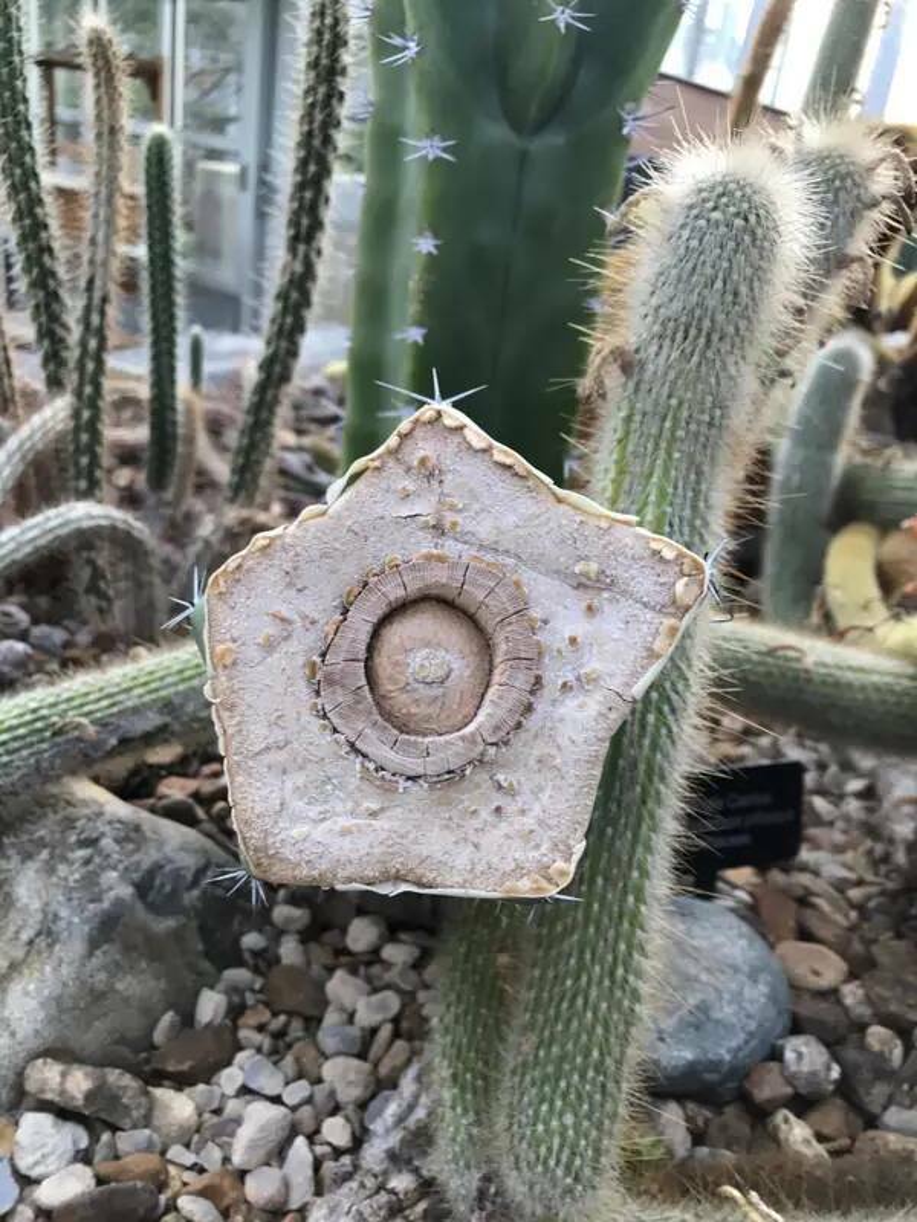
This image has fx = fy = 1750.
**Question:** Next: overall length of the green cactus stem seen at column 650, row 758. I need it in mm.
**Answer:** 341

